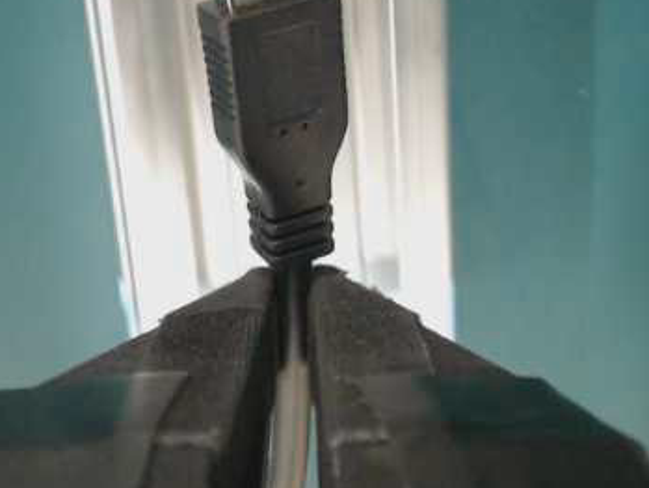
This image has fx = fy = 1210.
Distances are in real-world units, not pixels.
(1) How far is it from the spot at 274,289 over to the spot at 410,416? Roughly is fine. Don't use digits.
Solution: Two inches.
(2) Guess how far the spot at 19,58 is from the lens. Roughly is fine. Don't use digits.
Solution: Nine inches.
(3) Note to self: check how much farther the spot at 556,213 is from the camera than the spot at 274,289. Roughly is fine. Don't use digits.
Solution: Five inches.
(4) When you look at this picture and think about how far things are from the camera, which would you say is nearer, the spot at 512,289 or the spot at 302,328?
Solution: The spot at 302,328.
